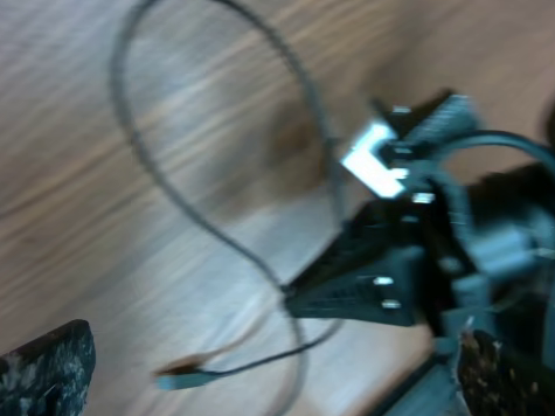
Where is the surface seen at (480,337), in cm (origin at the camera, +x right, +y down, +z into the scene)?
(4.7, 3.0, 8.7)

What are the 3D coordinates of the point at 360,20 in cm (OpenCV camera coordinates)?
(6.2, -14.1, 28.4)

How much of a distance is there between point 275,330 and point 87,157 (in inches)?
7.92

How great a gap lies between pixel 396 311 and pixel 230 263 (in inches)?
5.28

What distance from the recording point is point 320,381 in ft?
1.19

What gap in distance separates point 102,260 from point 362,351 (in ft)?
0.84

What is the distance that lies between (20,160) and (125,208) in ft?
0.21

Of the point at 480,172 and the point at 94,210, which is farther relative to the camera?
the point at 480,172

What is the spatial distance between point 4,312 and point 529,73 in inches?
18.95

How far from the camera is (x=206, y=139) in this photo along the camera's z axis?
264 mm

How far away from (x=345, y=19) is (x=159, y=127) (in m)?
0.16

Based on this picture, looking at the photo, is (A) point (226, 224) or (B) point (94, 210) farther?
(A) point (226, 224)

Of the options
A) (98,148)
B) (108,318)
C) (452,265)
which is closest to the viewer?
(452,265)

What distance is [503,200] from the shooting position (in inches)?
7.58

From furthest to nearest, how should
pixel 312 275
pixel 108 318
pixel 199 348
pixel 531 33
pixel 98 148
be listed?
pixel 531 33 → pixel 199 348 → pixel 108 318 → pixel 98 148 → pixel 312 275

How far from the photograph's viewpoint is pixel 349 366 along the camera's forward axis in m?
0.37

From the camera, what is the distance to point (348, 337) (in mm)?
361

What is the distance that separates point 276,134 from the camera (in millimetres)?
282

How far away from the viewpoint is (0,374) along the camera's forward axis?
6.6 centimetres

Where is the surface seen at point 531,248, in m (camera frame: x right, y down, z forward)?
(0.127, 0.020, 0.187)

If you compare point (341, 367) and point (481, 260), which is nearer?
point (481, 260)

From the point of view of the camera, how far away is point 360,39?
28.8cm

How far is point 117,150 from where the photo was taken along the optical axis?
24.4cm
